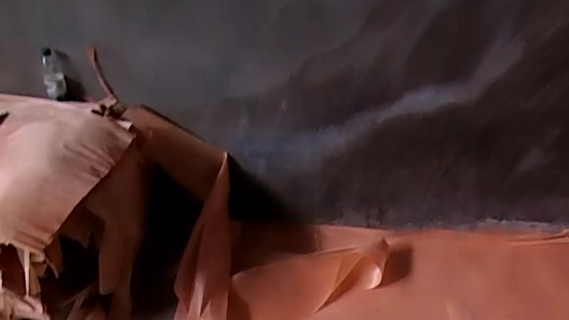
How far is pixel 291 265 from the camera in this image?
148.1cm

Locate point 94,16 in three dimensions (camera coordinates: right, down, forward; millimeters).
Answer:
(-584, -439, 1267)

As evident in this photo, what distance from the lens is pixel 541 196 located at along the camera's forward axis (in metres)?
1.486

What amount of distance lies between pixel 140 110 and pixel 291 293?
832 mm

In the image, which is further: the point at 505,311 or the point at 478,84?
the point at 505,311

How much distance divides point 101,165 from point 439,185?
3.716 ft

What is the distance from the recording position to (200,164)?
150.2 cm

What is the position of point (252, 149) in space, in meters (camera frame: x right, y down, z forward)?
(-0.117, -0.038, 1.509)

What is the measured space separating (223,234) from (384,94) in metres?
0.768

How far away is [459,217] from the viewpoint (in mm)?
1592

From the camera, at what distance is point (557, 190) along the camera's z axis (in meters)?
1.468

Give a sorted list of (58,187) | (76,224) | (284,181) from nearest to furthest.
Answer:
(58,187) < (76,224) < (284,181)

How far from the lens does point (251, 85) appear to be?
1.432 m

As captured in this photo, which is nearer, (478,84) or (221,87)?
(478,84)

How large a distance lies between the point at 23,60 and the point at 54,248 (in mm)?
784

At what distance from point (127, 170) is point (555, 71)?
1.310 meters

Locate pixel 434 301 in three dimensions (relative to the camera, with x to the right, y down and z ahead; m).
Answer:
(0.517, 0.487, 1.435)

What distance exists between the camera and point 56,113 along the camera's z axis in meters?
1.281

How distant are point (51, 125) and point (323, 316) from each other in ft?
3.422

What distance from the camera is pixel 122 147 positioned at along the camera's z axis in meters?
1.272

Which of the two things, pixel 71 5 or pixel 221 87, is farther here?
pixel 221 87

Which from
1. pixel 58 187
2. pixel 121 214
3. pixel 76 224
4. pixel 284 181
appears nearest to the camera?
pixel 58 187

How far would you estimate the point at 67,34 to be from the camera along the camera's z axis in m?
1.346
